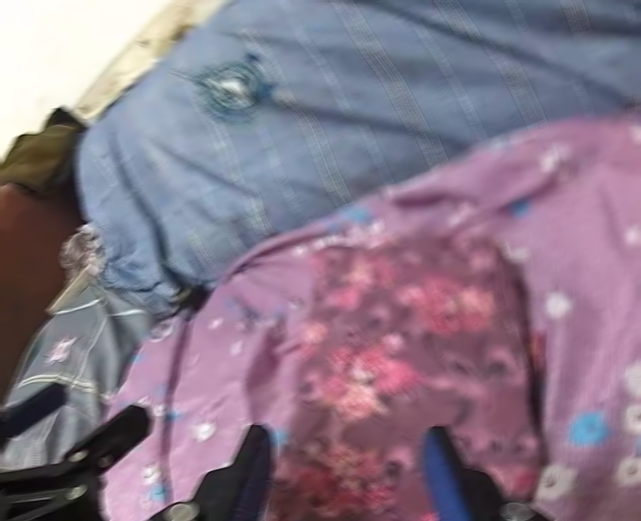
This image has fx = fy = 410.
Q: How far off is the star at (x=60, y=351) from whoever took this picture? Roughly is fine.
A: 685 millimeters.
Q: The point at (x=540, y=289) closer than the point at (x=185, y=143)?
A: Yes.
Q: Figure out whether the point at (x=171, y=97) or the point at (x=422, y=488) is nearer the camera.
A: The point at (x=422, y=488).
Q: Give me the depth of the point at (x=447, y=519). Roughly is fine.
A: 78 millimeters.
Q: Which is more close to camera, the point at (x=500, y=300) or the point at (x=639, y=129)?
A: The point at (x=500, y=300).
